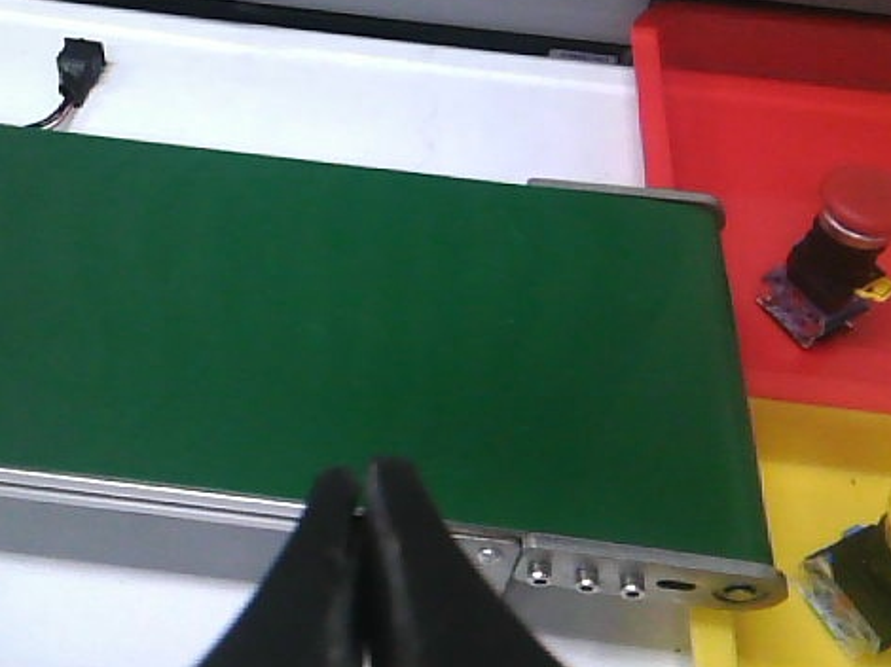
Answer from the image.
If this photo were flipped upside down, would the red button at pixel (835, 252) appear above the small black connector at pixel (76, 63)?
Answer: yes
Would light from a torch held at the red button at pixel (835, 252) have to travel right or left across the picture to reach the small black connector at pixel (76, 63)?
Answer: left
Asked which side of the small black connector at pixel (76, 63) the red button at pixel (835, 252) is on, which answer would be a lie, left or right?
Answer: left
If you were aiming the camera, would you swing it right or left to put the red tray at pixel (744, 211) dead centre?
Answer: right
